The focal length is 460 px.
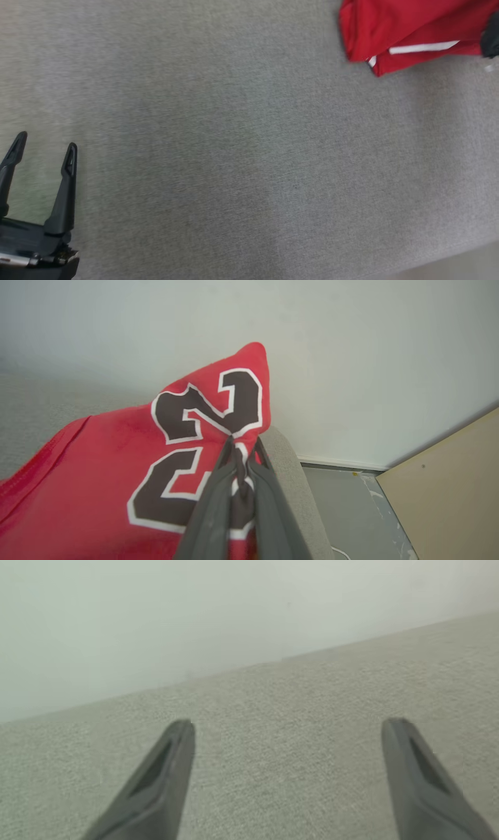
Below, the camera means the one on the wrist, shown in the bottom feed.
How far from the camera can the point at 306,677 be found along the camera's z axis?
32.5 centimetres

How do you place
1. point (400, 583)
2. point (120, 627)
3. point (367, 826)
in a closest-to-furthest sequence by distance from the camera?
1. point (367, 826)
2. point (120, 627)
3. point (400, 583)

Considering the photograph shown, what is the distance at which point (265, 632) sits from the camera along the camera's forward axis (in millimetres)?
530

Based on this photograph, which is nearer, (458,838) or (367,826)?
(458,838)

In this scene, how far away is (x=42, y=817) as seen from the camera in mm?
207

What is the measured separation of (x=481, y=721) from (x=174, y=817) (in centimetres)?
21.6

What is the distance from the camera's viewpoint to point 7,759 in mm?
260

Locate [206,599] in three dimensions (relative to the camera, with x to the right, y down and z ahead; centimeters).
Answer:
(-4.3, -10.5, 48.8)

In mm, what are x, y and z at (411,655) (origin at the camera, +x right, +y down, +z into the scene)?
(126, -34, 347)

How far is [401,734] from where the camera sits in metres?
0.096

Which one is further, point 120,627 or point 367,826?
point 120,627

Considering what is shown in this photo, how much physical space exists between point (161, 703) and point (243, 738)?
0.269 ft

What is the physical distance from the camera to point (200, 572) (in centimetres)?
47.5

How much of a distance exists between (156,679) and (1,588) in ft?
0.534

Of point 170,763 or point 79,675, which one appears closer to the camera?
point 170,763

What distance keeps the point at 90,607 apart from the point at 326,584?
10.33 inches

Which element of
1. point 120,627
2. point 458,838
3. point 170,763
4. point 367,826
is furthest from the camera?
point 120,627

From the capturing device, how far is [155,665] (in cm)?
49.2

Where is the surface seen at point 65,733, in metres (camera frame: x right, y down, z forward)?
(-0.108, 0.020, 0.280)

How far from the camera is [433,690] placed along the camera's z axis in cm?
28.9

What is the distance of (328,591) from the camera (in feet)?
1.786

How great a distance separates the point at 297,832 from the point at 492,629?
12.31 inches

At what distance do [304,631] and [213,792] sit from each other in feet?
1.222
